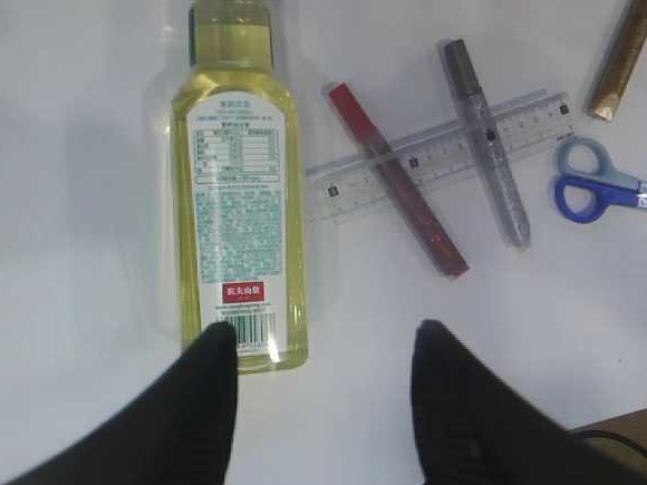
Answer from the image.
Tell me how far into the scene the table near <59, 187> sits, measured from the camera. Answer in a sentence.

The depth is 28.8 centimetres.

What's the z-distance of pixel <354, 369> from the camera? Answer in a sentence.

I'd estimate 32.1 centimetres.

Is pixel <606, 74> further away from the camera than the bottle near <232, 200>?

Yes.

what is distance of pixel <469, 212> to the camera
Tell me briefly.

33.2 centimetres or so.

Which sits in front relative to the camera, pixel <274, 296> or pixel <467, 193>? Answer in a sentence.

That's pixel <274, 296>.

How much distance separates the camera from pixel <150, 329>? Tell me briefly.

About 29.8 centimetres.

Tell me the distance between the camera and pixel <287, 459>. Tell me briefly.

About 31.4 centimetres from the camera.

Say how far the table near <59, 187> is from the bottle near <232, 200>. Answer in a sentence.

That's roughly 10.8 centimetres.

